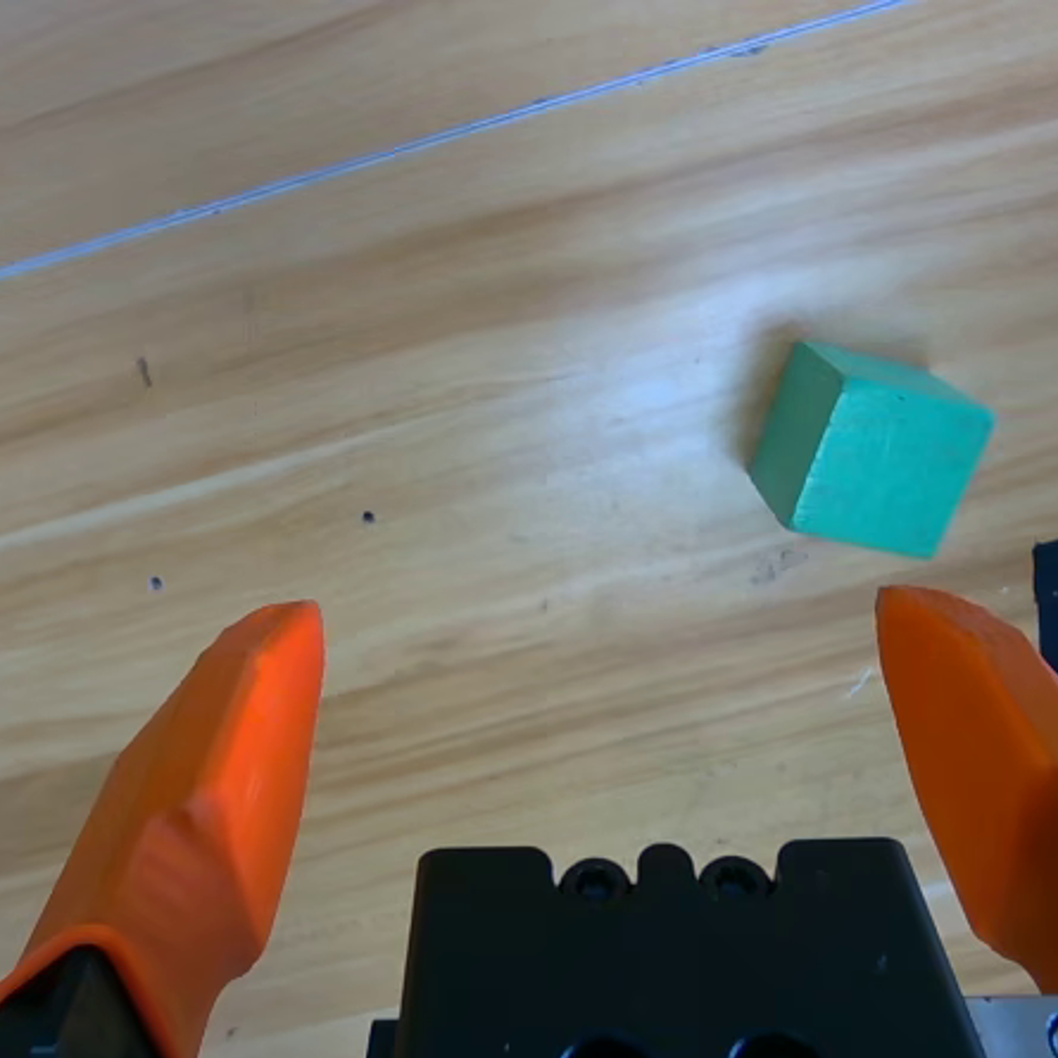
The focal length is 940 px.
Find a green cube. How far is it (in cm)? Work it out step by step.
Pixel: (871, 445)
Endpoints: (769, 420), (965, 486)
Size in pixels = sqrt((965 - 769)^2 + (486 - 420)^2) = 207 px
Physical size: about 5.2 cm
Distance = focal length * physical size / size in pixels = 940 * 5.2 / 207 = 23.6 cm
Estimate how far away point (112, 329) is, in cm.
24.3
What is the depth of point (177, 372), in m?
0.248
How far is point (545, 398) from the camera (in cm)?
25.6
